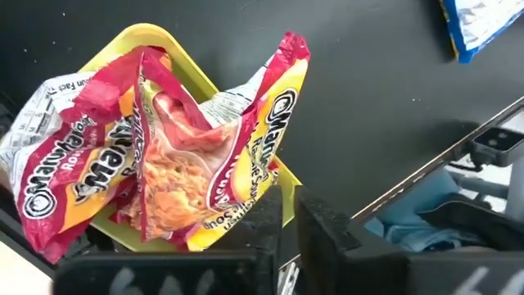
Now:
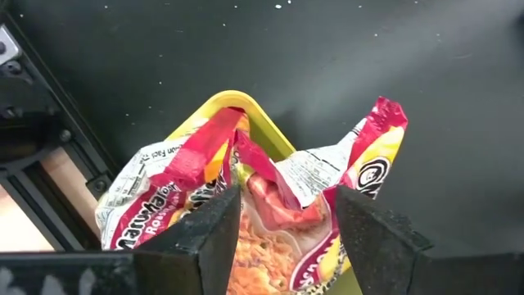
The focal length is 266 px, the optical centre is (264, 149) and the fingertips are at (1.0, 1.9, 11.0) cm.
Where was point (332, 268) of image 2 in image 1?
[247, 189]
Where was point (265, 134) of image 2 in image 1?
[189, 76]
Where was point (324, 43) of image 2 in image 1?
out of view
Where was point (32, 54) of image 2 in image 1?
out of view
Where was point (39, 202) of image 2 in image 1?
out of view
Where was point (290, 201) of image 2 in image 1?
[199, 123]
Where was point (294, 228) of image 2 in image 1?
[200, 149]
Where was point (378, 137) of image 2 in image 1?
[286, 69]
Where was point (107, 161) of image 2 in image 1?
[7, 103]
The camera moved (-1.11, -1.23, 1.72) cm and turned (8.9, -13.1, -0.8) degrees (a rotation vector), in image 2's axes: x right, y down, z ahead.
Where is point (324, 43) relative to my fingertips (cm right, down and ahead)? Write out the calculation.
Same point in image 1: out of view, so can't triangulate
Depth by eye ≈ 23.2 cm
Right of the camera ≈ 5.3 cm
Down from the camera ≈ -9.4 cm
From the fingertips = (right, down, depth) − fingertips = (5.3, -9.4, 23.2) − (1.0, 1.9, 11.0) = (4.3, -11.3, 12.2) cm
Would closing now pinch that exact spot? no
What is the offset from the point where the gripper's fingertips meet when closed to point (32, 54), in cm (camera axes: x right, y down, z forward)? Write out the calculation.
Same point in image 1: out of view, so can't triangulate
Depth by eye ≈ 19.3 cm
Right of the camera ≈ -17.1 cm
Down from the camera ≈ -7.0 cm
From the fingertips = (right, down, depth) − fingertips = (-17.1, -7.0, 19.3) − (1.0, 1.9, 11.0) = (-18.1, -8.9, 8.3) cm
Would closing now pinch that exact spot? no
